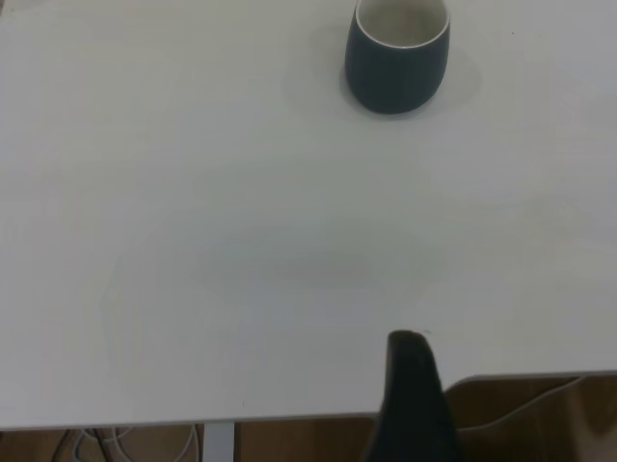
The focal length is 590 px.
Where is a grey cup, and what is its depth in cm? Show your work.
Location: (397, 53)
Edges: (345, 57), (447, 57)
Apparent span = 447 - 345 = 102 px
Physical span: about 8.8 cm
Depth = focal length * physical span / apparent span = 590 * 8.8 / 102 = 50.9 cm
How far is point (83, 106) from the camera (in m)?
0.57
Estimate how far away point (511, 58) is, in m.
0.58
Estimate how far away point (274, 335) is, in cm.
46.7
